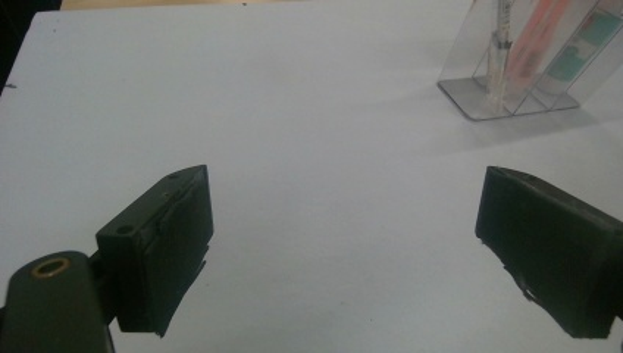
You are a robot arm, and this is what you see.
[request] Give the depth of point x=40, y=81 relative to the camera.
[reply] roughly 24.2 cm
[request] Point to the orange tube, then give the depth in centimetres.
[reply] x=541, y=37, 21.9 cm
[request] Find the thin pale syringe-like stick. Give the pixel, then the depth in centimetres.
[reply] x=500, y=50, 24.4 cm
